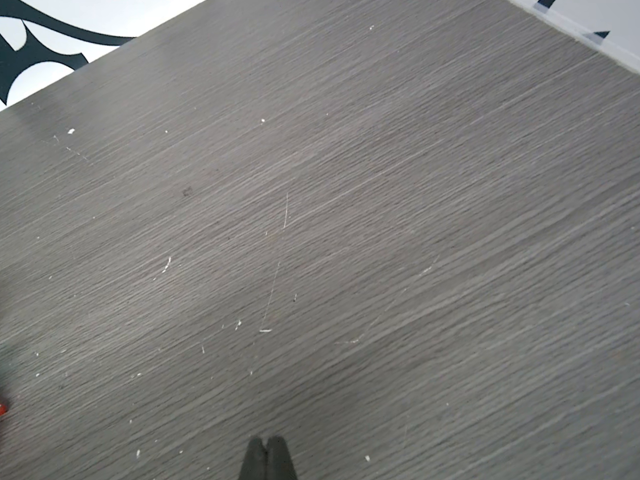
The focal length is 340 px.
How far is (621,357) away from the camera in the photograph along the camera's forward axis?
179 mm

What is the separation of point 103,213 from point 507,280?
29.3cm

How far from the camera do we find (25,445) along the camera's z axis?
0.177 metres

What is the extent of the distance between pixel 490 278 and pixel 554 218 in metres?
0.052

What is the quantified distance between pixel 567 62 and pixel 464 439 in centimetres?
25.5

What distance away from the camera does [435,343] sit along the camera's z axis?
188mm

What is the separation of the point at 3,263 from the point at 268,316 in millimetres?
242

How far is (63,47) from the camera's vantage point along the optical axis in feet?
1.287

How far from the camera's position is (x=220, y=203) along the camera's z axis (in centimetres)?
25.3

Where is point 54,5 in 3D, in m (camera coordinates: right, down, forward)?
(-0.308, -0.256, 0.365)

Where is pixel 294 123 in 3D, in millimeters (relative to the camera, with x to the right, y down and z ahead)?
(-24, -90, 286)

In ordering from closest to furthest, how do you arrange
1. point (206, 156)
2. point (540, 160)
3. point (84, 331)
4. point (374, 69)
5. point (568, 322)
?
point (568, 322) → point (84, 331) → point (540, 160) → point (206, 156) → point (374, 69)

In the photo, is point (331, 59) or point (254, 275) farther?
point (331, 59)

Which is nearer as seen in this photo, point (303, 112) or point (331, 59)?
point (303, 112)

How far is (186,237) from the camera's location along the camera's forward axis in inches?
9.48

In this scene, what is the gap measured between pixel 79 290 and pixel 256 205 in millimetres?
145

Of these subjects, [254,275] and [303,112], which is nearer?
[254,275]

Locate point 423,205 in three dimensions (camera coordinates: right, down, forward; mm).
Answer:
(63, -20, 232)

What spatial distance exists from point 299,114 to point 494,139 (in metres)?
0.144

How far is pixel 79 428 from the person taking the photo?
0.588ft

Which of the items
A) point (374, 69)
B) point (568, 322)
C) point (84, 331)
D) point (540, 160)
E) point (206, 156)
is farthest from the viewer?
point (374, 69)

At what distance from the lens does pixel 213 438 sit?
0.565 ft

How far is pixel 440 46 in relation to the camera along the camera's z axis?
30.7 cm
